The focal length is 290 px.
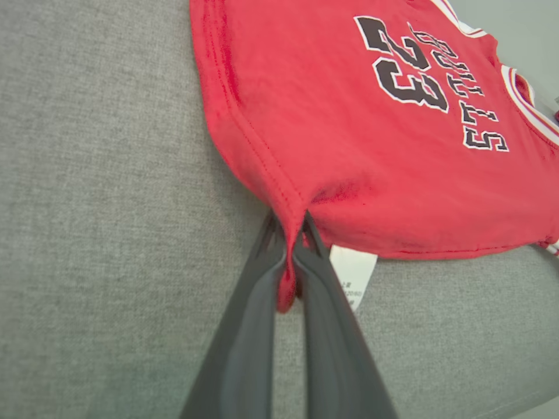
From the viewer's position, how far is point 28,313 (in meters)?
0.094

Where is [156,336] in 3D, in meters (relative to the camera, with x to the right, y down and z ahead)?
(-0.047, 0.049, 0.109)

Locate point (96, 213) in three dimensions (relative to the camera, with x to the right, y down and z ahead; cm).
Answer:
(-7.1, 0.2, 11.0)

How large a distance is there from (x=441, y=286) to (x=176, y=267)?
156 millimetres

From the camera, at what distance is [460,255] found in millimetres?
187

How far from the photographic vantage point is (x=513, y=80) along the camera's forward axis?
34.1cm

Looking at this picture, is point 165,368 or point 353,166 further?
point 353,166

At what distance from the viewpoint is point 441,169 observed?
0.208 metres

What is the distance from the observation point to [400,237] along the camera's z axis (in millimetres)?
161

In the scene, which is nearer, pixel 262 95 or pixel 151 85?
pixel 151 85

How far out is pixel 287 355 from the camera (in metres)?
0.128

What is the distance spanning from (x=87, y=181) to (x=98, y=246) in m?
0.027

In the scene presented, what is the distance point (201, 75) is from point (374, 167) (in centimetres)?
11.1

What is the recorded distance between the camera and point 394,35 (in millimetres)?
261

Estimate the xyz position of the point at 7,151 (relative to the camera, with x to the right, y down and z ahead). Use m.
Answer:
(-0.104, -0.022, 0.103)

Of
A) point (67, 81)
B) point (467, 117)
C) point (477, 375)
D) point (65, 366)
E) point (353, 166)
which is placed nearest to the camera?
point (65, 366)

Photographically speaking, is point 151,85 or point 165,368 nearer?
point 165,368

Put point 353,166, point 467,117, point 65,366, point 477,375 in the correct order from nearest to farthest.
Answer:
1. point 65,366
2. point 353,166
3. point 477,375
4. point 467,117

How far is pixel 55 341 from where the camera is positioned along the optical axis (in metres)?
0.096

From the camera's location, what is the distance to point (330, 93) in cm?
18.6

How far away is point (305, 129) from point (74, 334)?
139mm

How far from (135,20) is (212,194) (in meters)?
0.106

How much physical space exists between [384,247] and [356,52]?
0.157m
